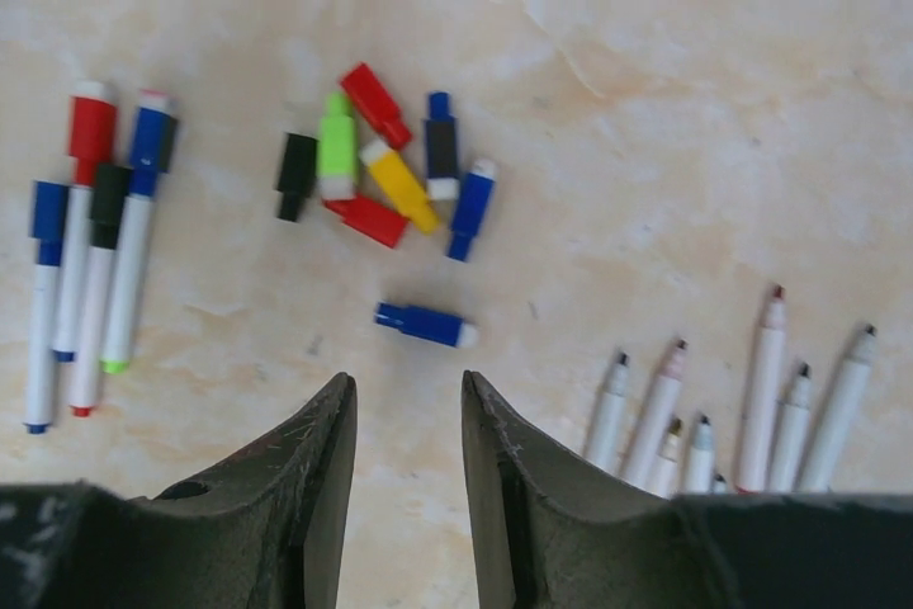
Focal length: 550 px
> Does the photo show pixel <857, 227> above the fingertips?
Yes.
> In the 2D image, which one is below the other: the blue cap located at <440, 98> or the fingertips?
The fingertips.
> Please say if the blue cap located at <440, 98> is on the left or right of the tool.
Right.
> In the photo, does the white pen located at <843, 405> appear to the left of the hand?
No.
